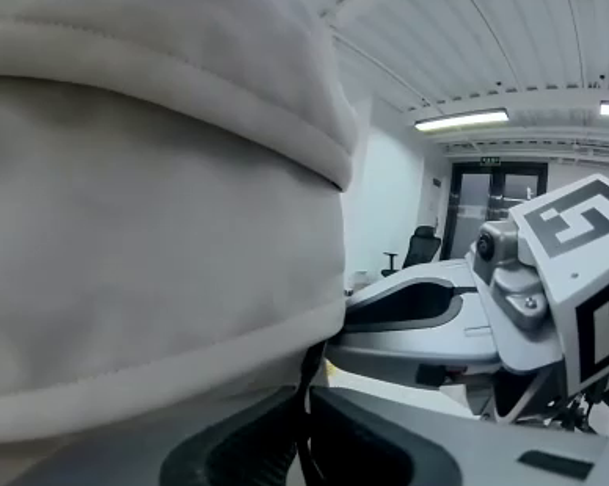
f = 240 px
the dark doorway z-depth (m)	3.9
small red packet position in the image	Not in the image
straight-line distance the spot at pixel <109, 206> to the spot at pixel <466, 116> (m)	3.5
